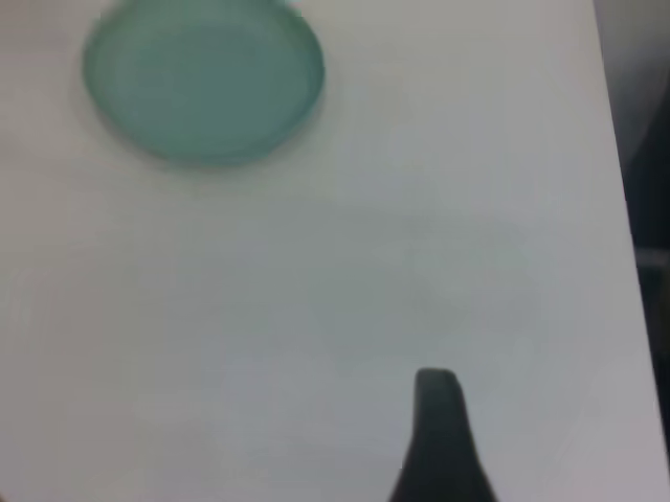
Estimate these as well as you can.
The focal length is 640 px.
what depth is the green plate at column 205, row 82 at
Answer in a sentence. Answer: The camera's distance to the green plate at column 205, row 82 comes out to 56 cm.
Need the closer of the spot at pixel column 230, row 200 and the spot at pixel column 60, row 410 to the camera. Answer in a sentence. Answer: Of the spot at pixel column 230, row 200 and the spot at pixel column 60, row 410, nearest the camera position is the spot at pixel column 60, row 410.
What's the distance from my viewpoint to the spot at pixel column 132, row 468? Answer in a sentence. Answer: The depth of the spot at pixel column 132, row 468 is 41 cm.
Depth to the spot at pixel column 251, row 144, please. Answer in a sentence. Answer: The camera depth at the spot at pixel column 251, row 144 is 53 cm.
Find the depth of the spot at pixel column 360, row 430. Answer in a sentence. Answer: The spot at pixel column 360, row 430 appears at a camera distance of 43 cm.
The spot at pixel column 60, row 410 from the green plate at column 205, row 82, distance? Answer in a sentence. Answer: As the crow flies, the spot at pixel column 60, row 410 to the green plate at column 205, row 82 is 30 cm.
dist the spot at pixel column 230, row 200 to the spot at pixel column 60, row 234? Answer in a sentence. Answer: The direct distance between the spot at pixel column 230, row 200 and the spot at pixel column 60, row 234 works out to 13 cm.
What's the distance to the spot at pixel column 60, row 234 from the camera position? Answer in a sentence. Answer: The range from the camera to the spot at pixel column 60, row 234 is 48 cm.
